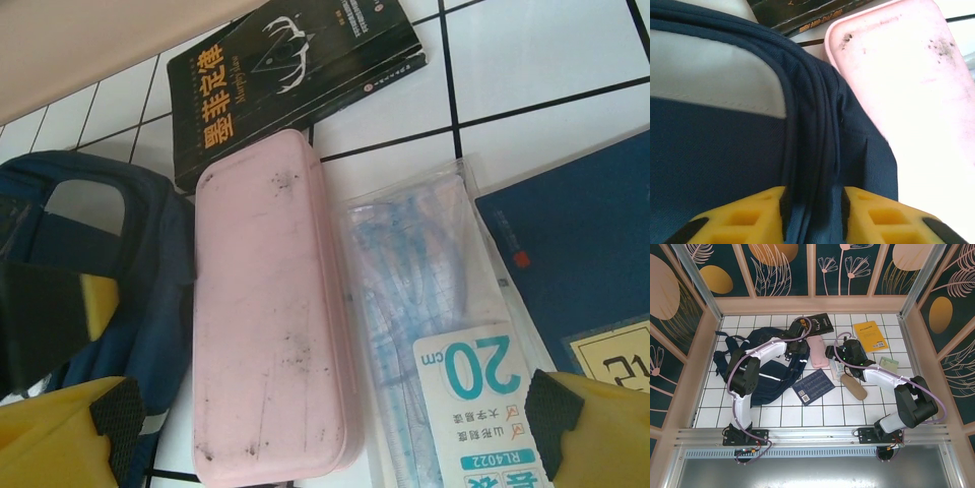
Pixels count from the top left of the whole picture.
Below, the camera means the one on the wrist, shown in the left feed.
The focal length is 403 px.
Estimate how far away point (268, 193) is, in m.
0.25
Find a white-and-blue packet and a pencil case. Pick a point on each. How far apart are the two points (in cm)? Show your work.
White-and-blue packet: at (437, 304), depth ≈ 20.7 cm
Pencil case: at (269, 304), depth ≈ 21.2 cm
Difference across the image ≈ 8.7 cm
Depth difference = 21.2 - 20.7 = 0.5 cm
Distance = sqrt(difference across the image^2 + depth difference^2) = sqrt(8.7^2 + 0.5^2) = 8.7 cm
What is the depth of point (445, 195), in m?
0.23
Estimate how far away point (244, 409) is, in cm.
20.1
